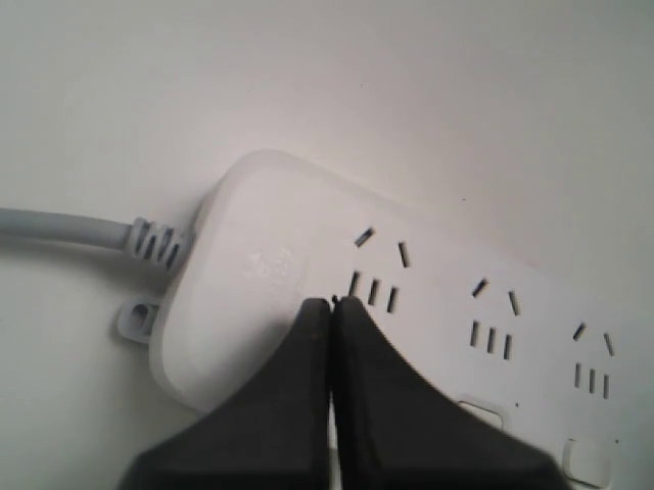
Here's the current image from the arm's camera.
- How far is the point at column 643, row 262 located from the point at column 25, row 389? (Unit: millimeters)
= 255
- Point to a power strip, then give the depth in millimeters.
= column 257, row 256, 138 millimeters
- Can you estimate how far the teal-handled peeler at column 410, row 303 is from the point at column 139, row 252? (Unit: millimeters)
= Not in view.
